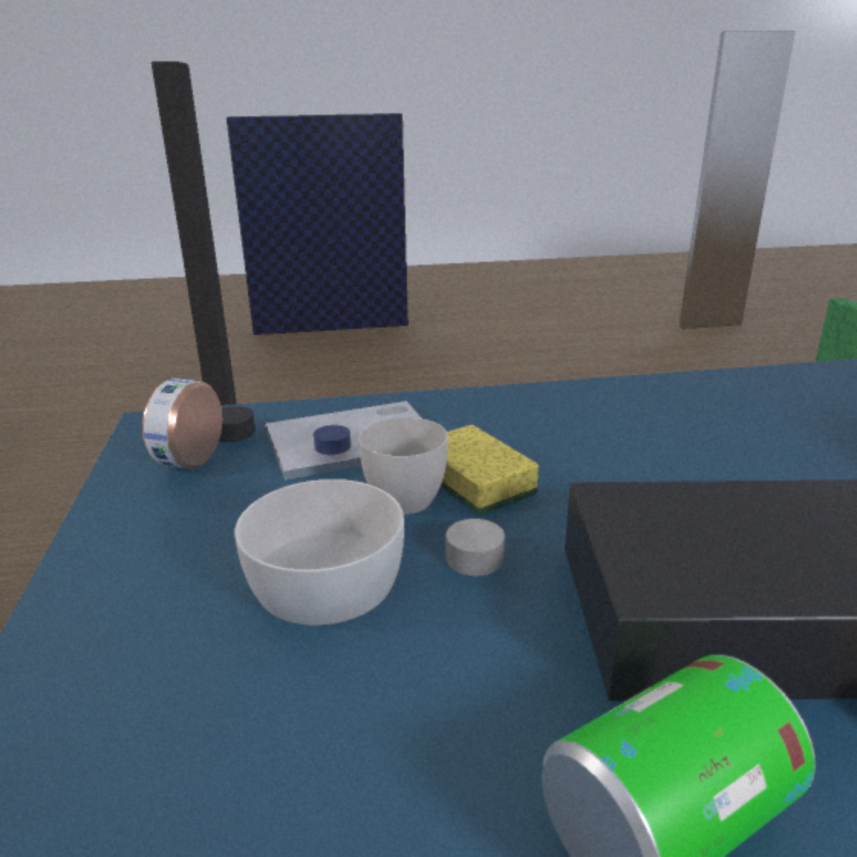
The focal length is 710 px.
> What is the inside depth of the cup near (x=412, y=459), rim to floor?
6 centimetres
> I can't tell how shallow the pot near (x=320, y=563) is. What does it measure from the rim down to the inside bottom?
5 centimetres
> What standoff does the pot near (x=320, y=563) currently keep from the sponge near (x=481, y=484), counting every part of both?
9 centimetres
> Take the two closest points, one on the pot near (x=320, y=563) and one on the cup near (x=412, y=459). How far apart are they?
3 centimetres
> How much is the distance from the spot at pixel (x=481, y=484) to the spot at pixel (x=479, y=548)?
8 centimetres
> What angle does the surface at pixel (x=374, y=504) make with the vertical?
4°
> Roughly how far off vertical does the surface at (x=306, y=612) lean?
15°
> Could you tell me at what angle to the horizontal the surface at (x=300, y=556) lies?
0°
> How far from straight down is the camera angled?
64°
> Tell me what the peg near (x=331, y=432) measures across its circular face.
4 centimetres
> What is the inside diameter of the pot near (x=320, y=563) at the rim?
12 centimetres
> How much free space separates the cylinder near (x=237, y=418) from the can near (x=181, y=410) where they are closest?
1 centimetre
